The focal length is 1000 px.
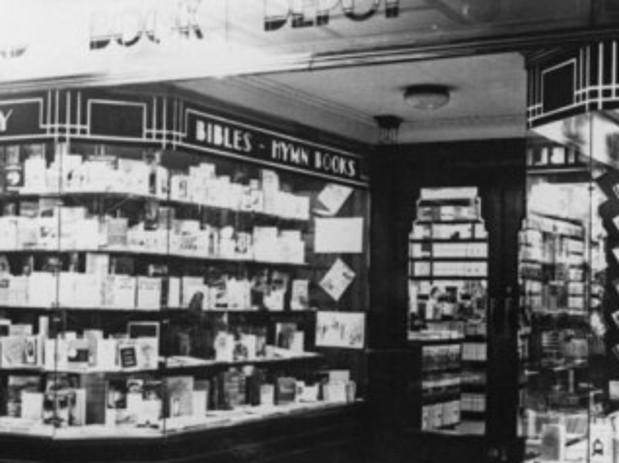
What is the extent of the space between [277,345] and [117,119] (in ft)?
8.80

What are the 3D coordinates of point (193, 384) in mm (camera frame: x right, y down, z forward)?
(-854, 1130, 7363)

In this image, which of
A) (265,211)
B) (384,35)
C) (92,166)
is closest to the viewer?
(384,35)

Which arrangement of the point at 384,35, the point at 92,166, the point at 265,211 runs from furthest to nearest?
the point at 265,211 → the point at 92,166 → the point at 384,35

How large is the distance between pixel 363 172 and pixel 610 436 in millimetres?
4857

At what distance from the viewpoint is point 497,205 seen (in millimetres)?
9289

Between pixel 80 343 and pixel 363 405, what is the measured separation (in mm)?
3267

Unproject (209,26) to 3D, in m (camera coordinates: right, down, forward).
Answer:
(-0.58, -1.19, 5.87)

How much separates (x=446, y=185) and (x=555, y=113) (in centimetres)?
410

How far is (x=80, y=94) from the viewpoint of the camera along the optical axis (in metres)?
6.73

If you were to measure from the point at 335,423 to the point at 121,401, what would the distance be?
2.43 meters

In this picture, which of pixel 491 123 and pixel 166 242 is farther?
pixel 491 123

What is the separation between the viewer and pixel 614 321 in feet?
18.0

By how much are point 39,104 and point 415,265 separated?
4.10m

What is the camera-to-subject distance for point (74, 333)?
22.1 ft

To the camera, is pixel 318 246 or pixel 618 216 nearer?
pixel 618 216

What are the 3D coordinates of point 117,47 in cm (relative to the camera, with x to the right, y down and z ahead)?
(-118, -113, 622)

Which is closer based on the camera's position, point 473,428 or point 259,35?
point 259,35

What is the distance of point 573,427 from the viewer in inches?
222

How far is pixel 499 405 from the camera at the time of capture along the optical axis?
9048 mm

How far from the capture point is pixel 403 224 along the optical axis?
9.64 m

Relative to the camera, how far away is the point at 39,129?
6787mm

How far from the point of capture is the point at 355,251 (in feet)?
30.8
